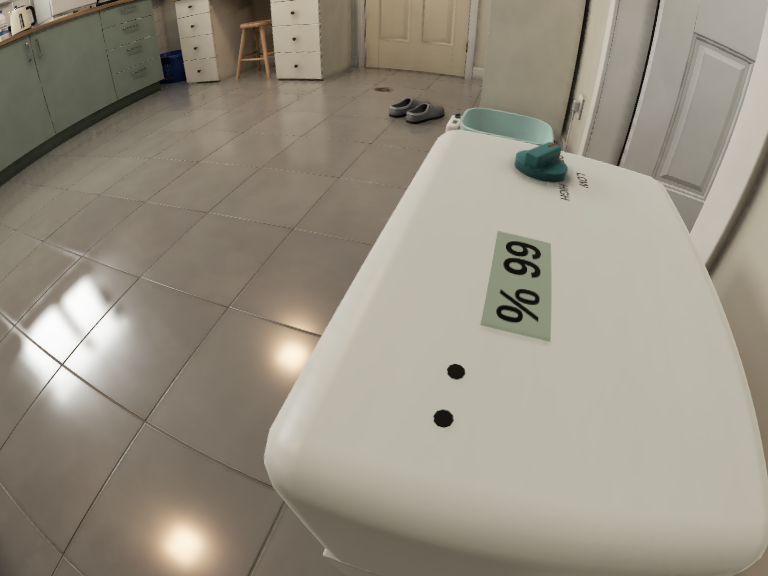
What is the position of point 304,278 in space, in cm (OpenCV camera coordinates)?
(-19.6, -2.3, 94.3)

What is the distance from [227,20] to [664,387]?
341.7 centimetres

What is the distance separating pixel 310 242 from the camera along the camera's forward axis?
1049mm

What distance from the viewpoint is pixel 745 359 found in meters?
0.24

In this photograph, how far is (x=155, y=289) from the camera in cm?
90.7

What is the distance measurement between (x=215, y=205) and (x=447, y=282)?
48.05 inches

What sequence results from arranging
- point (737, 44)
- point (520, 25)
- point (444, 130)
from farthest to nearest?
point (444, 130) → point (520, 25) → point (737, 44)

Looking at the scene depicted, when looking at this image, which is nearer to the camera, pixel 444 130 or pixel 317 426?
pixel 317 426

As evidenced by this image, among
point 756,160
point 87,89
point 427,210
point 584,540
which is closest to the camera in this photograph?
point 584,540

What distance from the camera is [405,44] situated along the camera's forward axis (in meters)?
2.53

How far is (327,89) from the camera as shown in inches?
88.08

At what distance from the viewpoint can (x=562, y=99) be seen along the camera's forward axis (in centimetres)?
140.5

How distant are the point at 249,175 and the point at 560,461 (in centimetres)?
144.5

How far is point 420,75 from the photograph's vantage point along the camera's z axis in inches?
100.92

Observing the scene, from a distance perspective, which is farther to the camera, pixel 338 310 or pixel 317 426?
pixel 338 310

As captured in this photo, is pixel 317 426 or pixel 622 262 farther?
pixel 622 262

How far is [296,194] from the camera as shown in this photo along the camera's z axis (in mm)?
1241

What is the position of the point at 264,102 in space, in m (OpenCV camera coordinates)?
(-0.715, -1.110, 2.071)

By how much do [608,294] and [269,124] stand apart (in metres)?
1.92

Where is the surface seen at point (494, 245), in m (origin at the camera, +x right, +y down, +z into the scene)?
(0.056, -0.022, 0.192)

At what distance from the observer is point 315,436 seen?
118mm

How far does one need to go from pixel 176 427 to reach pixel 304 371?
0.65 meters

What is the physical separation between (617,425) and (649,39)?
1.17 metres
